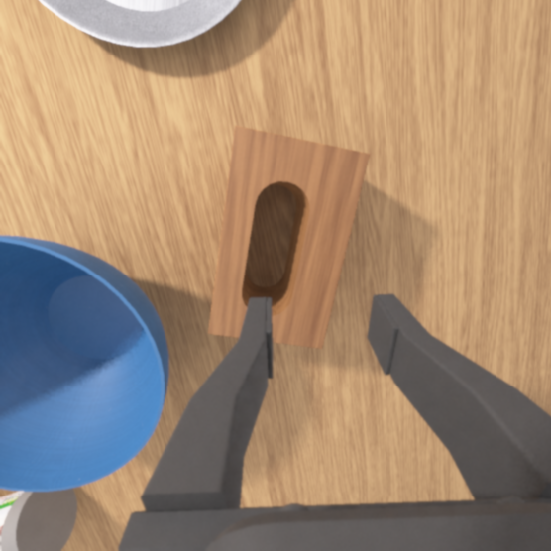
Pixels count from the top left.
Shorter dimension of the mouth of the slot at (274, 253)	4cm
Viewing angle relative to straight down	16 degrees
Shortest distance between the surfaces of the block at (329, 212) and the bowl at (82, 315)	3cm
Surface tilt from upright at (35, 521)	0 degrees
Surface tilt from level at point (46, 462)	76 degrees
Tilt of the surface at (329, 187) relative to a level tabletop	0 degrees
